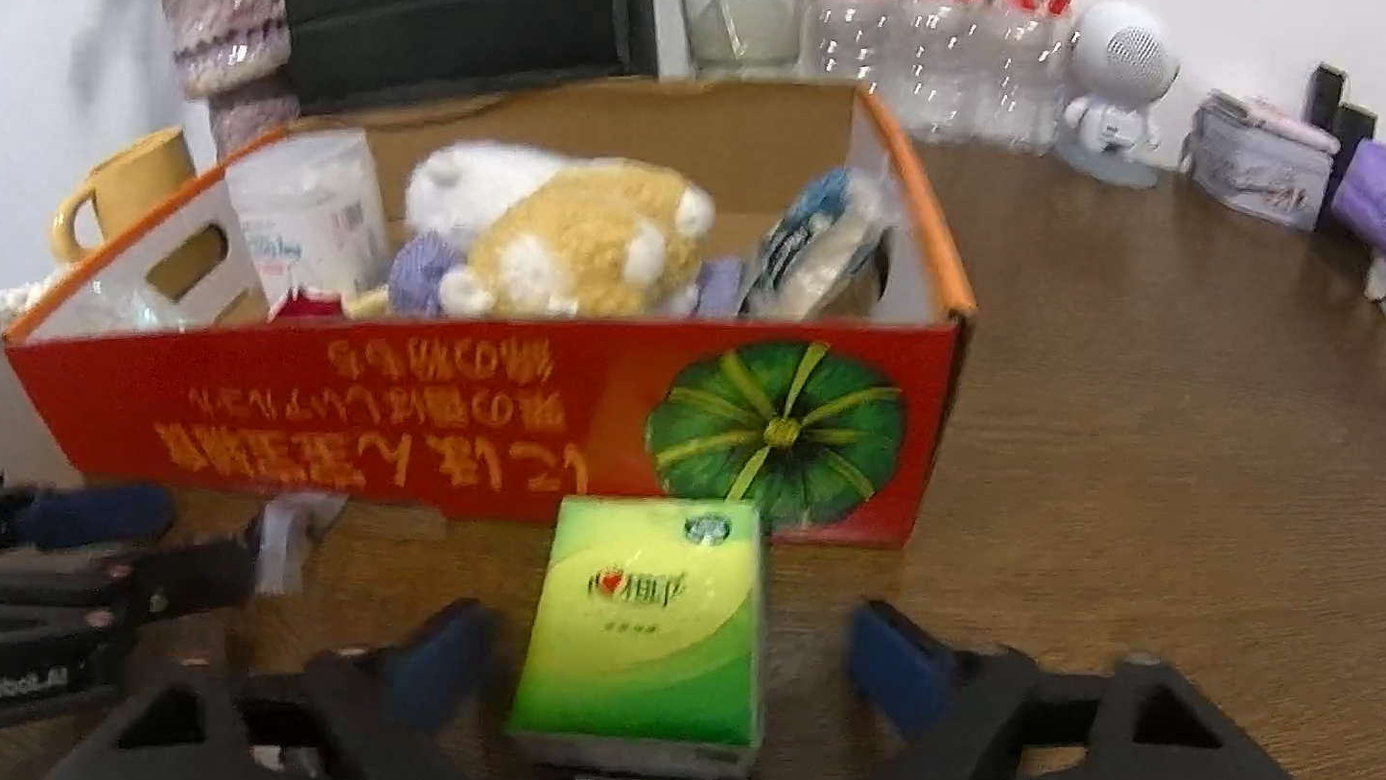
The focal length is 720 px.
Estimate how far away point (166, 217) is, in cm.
27.0
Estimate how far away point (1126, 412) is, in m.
0.22
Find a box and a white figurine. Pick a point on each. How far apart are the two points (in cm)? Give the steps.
Box: at (640, 674), depth: about 13.9 cm
White figurine: at (1125, 64), depth: about 36.5 cm
Offset across the image: about 43.9 cm
Depth offset = 36.5 - 13.9 = 22.6 cm
Distance = sqrt(offset across the image^2 + depth offset^2) = sqrt(43.9^2 + 22.6^2) = 49.4 cm
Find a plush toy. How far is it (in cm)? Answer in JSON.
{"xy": [608, 237], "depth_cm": 19.0}
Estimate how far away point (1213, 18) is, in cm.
36.6
